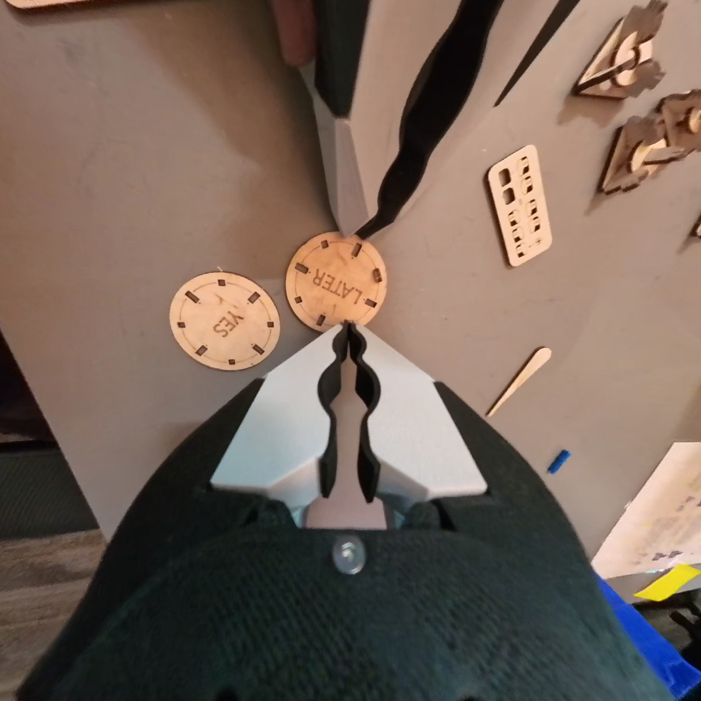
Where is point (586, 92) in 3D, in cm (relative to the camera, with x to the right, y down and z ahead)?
(10.8, -11.7, 13.4)

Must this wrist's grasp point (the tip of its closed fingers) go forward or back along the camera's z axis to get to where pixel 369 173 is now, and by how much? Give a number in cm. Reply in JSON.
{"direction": "back", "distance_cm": 5.6}

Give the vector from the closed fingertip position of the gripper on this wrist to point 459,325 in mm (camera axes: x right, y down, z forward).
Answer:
(66, -1, 26)

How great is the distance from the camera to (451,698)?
0.120 feet

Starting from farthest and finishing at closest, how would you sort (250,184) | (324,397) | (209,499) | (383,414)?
1. (250,184)
2. (324,397)
3. (383,414)
4. (209,499)

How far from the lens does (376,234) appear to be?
0.15 metres

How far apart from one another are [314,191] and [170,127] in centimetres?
6.0

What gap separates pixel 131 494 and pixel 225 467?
0.18 m

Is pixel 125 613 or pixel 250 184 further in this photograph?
pixel 250 184

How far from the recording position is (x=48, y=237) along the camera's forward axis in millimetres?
125

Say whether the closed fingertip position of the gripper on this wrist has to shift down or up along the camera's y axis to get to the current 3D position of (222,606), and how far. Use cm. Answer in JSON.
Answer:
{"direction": "down", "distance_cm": 5.3}

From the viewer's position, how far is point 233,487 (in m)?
0.06

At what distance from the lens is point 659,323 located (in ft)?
0.67

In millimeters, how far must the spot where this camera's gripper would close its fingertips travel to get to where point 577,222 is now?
138

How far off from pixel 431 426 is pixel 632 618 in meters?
0.36

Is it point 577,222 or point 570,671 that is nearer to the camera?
point 570,671

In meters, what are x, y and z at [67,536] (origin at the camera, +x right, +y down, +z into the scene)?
(-1.056, 0.694, 1.099)

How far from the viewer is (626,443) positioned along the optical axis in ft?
0.84

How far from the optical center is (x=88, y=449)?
0.557ft

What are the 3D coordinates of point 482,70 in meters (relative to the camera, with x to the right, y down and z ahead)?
(0.037, -0.079, 0.082)

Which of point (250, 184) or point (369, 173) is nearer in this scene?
point (369, 173)

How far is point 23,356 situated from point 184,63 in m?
0.15

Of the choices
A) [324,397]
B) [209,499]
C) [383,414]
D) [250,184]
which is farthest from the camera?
[250,184]

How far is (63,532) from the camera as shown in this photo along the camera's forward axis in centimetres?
25.6

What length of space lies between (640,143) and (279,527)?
216mm

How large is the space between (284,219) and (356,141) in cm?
6.3

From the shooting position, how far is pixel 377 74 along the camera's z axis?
70 millimetres
